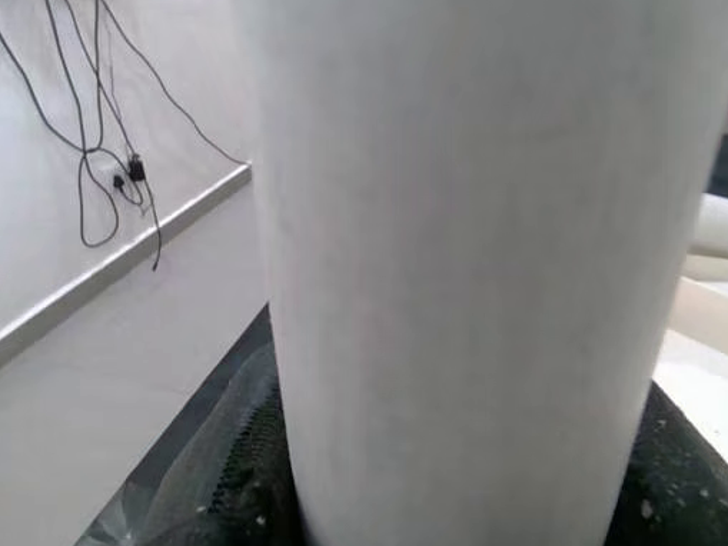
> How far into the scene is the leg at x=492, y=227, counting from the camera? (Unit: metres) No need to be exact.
~0.06 metres
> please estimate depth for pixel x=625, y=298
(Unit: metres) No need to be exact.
~0.06 metres
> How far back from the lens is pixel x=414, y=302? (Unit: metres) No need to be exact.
~0.06 metres
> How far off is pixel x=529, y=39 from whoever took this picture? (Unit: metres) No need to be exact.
~0.05 metres
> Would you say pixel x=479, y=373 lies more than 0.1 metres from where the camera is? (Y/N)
N
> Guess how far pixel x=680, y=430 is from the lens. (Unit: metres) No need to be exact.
~0.07 metres
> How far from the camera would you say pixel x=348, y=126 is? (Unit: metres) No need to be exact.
~0.06 metres
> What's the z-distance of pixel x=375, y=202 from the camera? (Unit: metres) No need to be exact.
~0.06 metres
